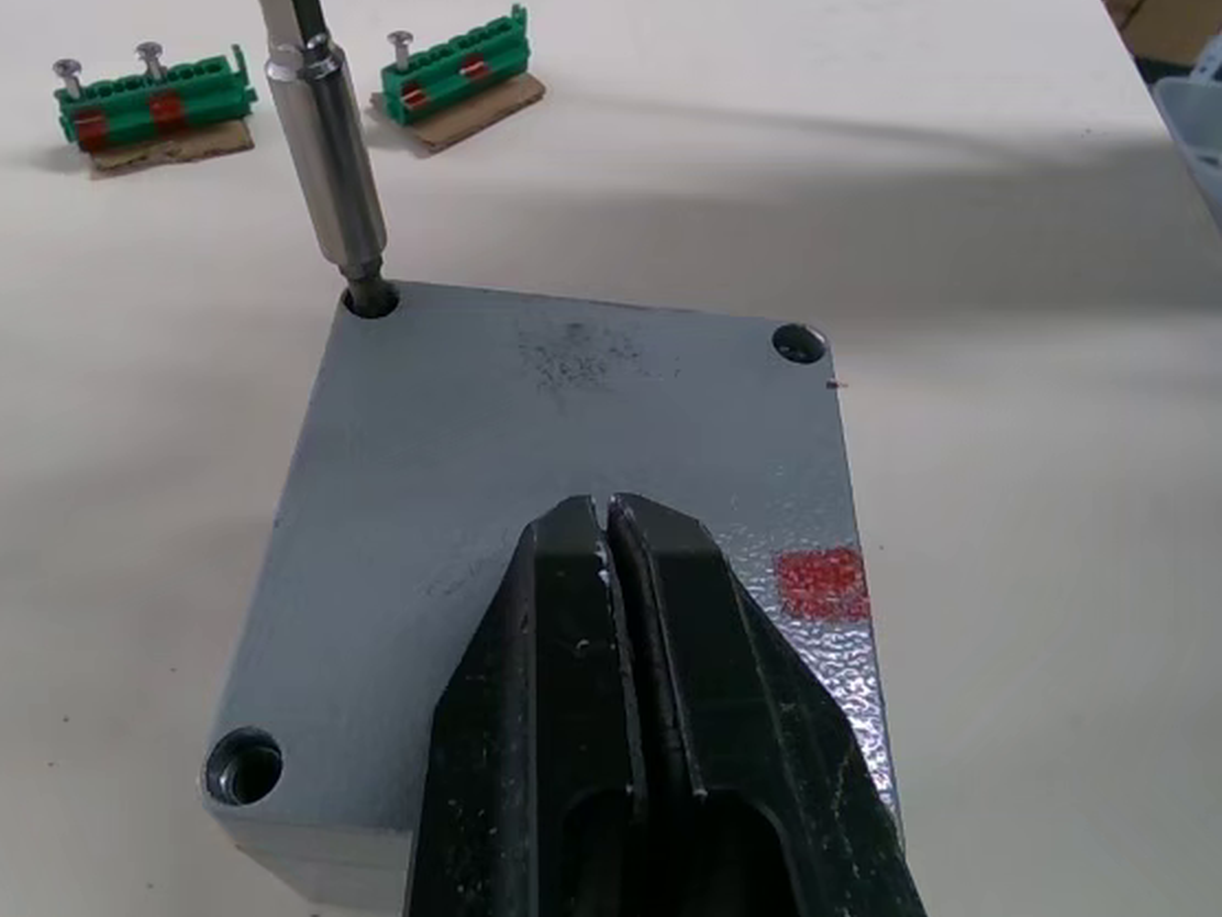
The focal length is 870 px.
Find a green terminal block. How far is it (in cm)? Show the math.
Location: (453, 71)
Endpoints: (447, 43), (472, 94)
Size in pixels = √((472 - 447)² + (94 - 43)²) = 57 px
True size ≈ 1.5 cm
Depth = focal length · true size / size in pixels = 870 · 1.5 / 57 = 22.9 cm
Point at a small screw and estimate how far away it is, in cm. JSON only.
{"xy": [67, 67], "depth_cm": 21.5}
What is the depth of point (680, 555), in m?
0.087
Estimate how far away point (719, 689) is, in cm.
6.6
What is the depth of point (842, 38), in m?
0.283
